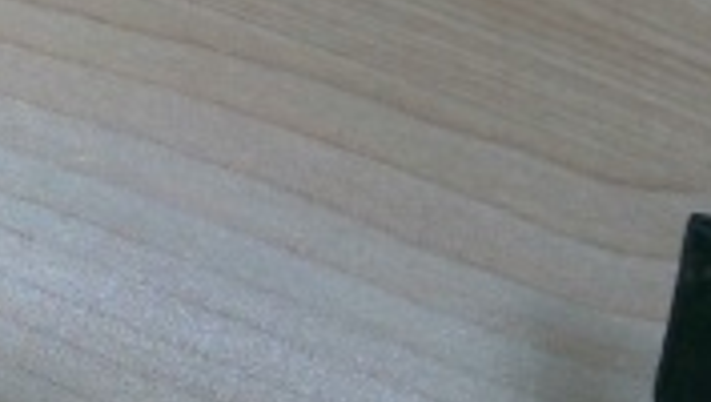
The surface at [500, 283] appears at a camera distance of 0.122 meters.
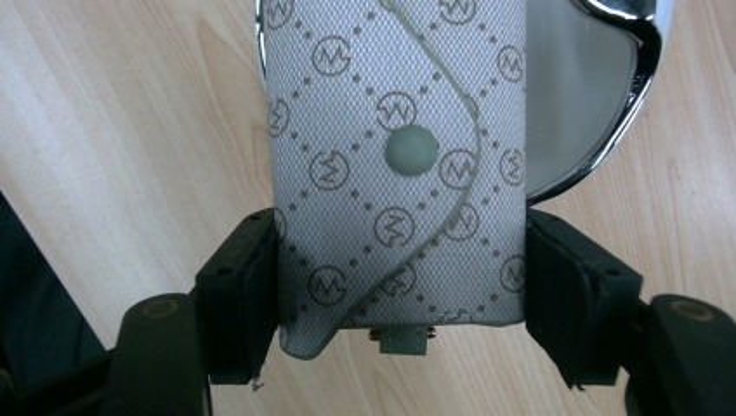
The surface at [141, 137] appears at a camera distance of 0.194 meters.
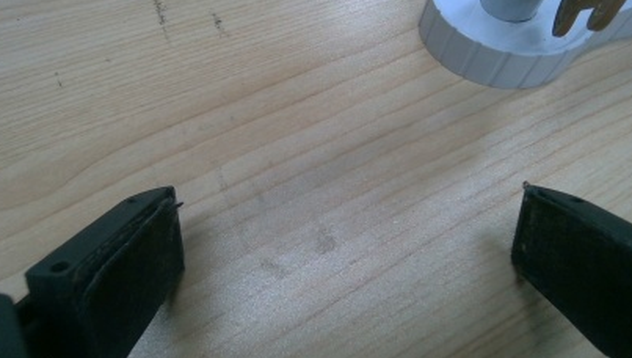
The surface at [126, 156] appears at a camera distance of 0.109 meters.
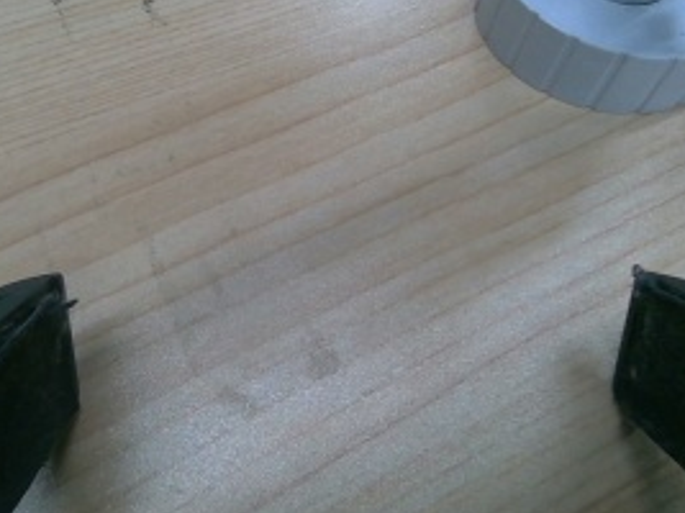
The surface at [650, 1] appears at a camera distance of 0.127 meters.
